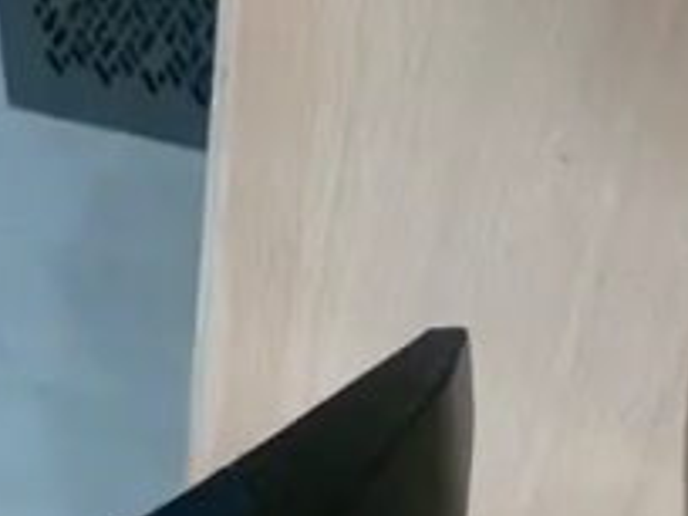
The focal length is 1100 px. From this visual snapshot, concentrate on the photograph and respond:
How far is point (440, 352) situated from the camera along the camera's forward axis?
9.9 cm

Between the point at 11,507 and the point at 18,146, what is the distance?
2.022ft

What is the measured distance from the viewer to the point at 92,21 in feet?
2.13

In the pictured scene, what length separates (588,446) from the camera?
162mm

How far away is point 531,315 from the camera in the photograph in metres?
0.15

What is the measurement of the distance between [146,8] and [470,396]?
0.56 m

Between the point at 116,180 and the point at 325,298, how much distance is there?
1.22 metres

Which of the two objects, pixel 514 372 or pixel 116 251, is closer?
pixel 514 372

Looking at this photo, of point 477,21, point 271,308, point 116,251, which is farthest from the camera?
point 116,251

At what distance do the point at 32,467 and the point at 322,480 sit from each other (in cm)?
167.6

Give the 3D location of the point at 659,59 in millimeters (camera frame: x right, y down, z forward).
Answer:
(39, -25, 129)

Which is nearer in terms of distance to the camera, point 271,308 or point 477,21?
point 477,21

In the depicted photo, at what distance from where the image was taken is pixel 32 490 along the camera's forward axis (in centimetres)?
170.2

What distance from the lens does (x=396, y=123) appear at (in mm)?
146

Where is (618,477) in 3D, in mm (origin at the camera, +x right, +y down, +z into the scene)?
(42, 33, 163)

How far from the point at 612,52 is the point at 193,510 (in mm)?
83

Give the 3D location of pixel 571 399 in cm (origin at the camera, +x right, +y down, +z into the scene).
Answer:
(3.4, 2.1, 15.9)

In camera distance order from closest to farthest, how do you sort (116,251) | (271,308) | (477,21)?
1. (477,21)
2. (271,308)
3. (116,251)

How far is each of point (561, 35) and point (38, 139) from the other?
1.29 m

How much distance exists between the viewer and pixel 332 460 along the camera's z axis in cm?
7.8

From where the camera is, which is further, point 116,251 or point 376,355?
point 116,251

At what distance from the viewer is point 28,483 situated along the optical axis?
170.0 cm

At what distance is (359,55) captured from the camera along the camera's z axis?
0.467 ft
